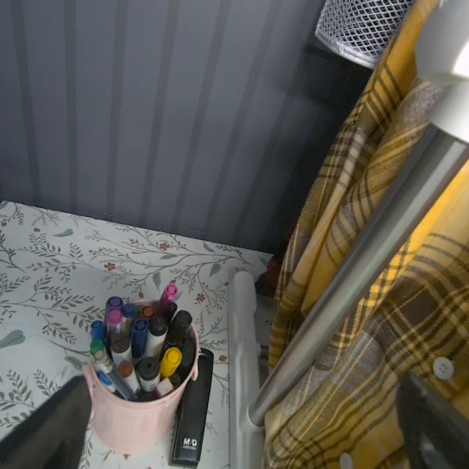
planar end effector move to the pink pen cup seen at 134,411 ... 8.7 cm to the left; 16.0 cm down
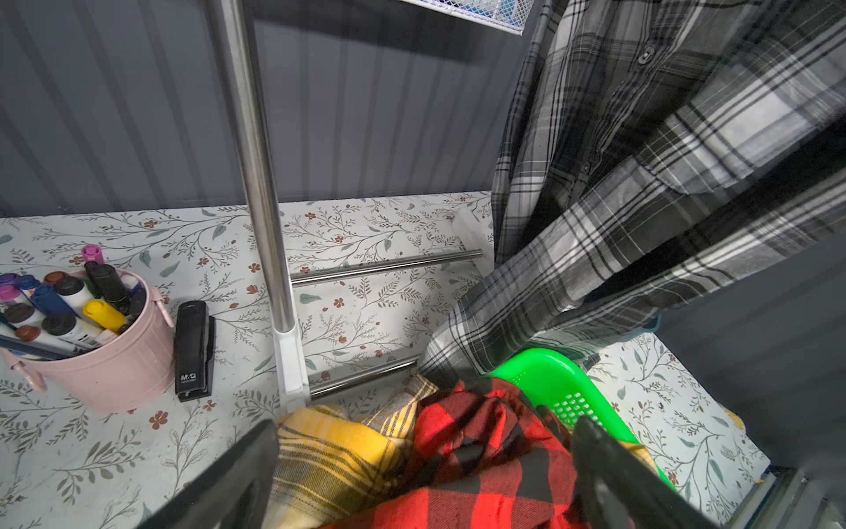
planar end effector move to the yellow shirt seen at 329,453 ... 7.6 cm to the left; 14.9 cm down
